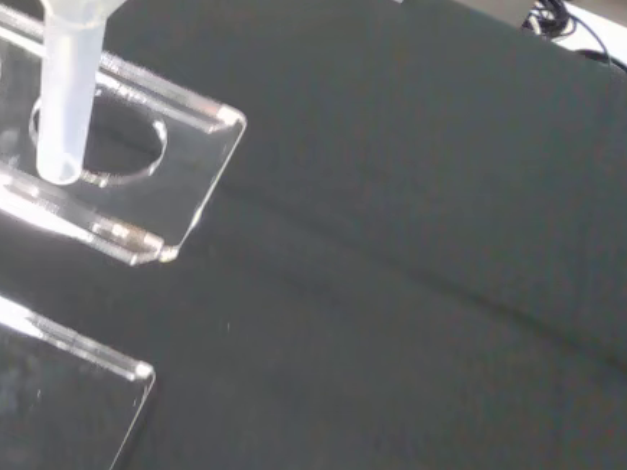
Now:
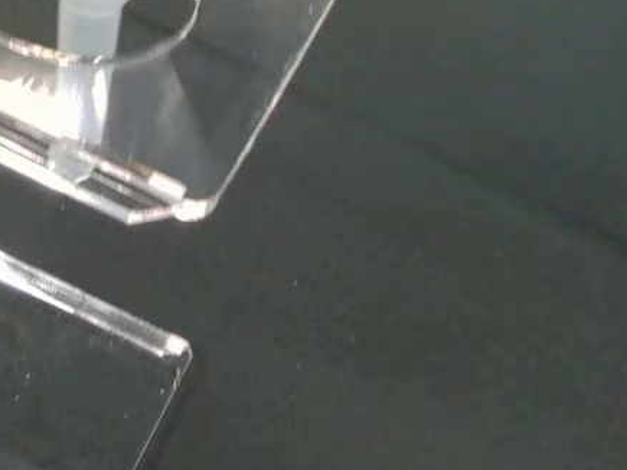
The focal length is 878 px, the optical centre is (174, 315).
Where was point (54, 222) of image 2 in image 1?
[50, 286]
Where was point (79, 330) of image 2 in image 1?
[72, 361]
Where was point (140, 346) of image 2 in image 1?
[117, 372]
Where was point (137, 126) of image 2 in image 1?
[134, 211]
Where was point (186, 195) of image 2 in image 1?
[163, 245]
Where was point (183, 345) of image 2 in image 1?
[149, 370]
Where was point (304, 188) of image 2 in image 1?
[234, 259]
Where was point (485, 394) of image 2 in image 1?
[368, 404]
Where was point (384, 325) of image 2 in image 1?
[294, 356]
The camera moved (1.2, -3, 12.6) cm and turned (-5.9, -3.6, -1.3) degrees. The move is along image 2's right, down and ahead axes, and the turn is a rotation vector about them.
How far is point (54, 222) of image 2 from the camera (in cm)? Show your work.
Same point in image 1: (50, 286)
Lens distortion: small
Without the rotation = (50, 286) rotated by (5.9, 3.6, 1.3) degrees = (107, 193)
Disparity in x = 107 - 54 = 53 px
Pixels from centre = 107 - 174 = -67 px
Depth = (focal length × move right - pixels from centre × move ahead) / disparity = (878 × 1.2 - (-67) × 12.6) / 53 = (1053.6 - (-844.2)) / 53 = 1897.8 / 53 = 35.8 cm
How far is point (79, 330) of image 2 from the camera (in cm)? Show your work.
Same point in image 1: (72, 361)
Lens distortion: small
Without the rotation = (72, 361) rotated by (5.9, 3.6, 1.3) degrees = (128, 269)
Disparity in y = 269 - 330 = -61 px
Pixels from centre = 269 - 315 = -46 px
Depth = (focal length × move down - pixels from centre × move ahead) / disparity = (878 × (-3) - (-46) × 12.6) / (-61) = (-2634 - (-579.6)) / (-61) = -2054.4 / (-61) = 33.7 cm
